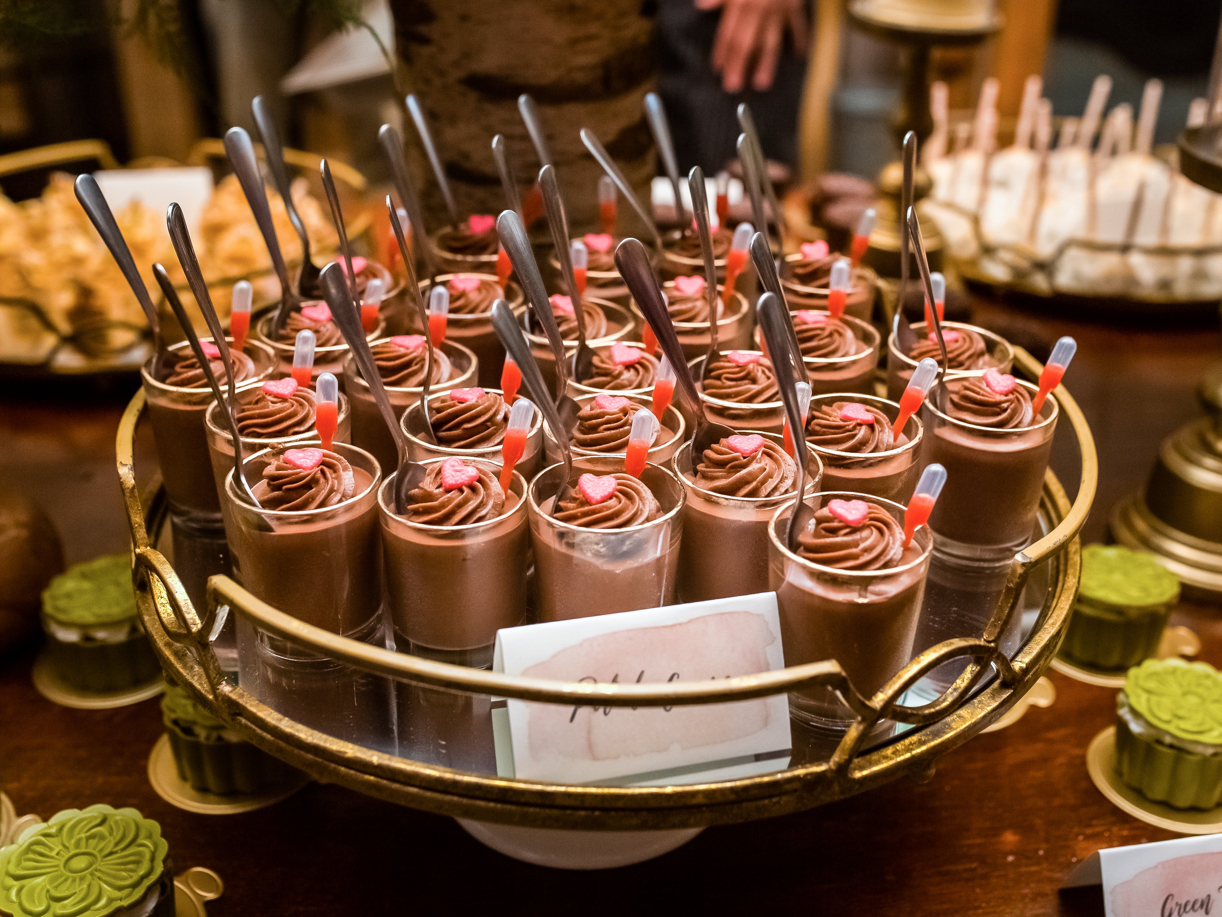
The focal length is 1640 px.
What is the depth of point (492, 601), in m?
0.493
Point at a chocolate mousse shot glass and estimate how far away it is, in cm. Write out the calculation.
Location: (848, 597)
Opposite edges: (836, 731), (854, 492)
Apparent span = √((854 − 836)² + (731 − 492)²) = 240 px
True span ≈ 6.9 cm
Distance from the camera = focal length × true span ÷ apparent span = 1640 × 6.9 ÷ 240 = 47.1 cm
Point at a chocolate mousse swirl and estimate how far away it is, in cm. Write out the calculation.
Location: (854, 542)
Opposite edges: (803, 542), (903, 540)
Apparent span = √((903 − 803)² + (542 − 540)²) = 100 px
True span ≈ 2.9 cm
Distance from the camera = focal length × true span ÷ apparent span = 1640 × 2.9 ÷ 100 = 47.6 cm
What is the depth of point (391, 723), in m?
0.488
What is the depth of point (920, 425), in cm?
53.8
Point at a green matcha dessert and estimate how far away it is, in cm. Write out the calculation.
Location: (1186, 732)
Opposite edges: (1155, 660), (1216, 805)
Apparent span = √((1216 − 1155)² + (805 − 660)²) = 157 px
True span ≈ 5.5 cm
Distance from the camera = focal length × true span ÷ apparent span = 1640 × 5.5 ÷ 157 = 57.5 cm
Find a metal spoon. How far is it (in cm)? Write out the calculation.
Location: (423, 318)
Opposite edges: (388, 195), (437, 442)
Apparent span = √((437 − 388)² + (442 − 195)²) = 252 px
True span ≈ 8.4 cm
Distance from the camera = focal length × true span ÷ apparent span = 1640 × 8.4 ÷ 252 = 54.7 cm
